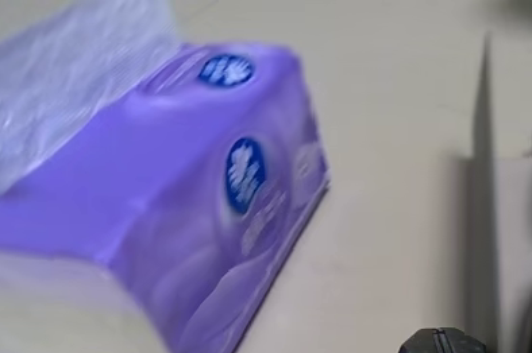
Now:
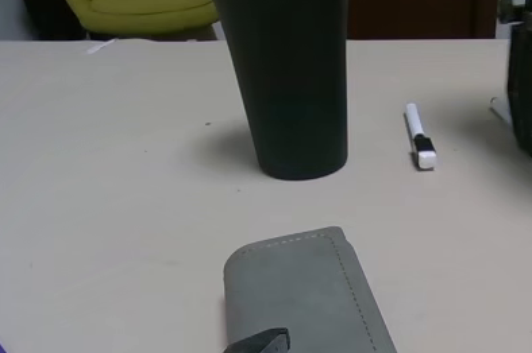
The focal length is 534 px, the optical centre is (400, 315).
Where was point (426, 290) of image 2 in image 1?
out of view
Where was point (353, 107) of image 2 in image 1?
out of view
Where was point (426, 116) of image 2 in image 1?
out of view
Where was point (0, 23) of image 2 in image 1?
out of view
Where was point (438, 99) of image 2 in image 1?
out of view
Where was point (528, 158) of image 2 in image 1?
out of view
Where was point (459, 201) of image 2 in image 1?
out of view
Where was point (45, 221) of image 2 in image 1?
[347, 63]
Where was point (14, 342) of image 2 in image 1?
[326, 164]
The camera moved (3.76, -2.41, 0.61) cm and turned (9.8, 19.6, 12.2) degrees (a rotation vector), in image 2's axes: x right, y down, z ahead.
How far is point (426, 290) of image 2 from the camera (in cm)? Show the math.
Match in image 1: out of view, so can't triangulate
Depth: about 25.1 cm
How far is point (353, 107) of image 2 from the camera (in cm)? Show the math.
Match in image 1: out of view, so can't triangulate
Depth: about 44.7 cm
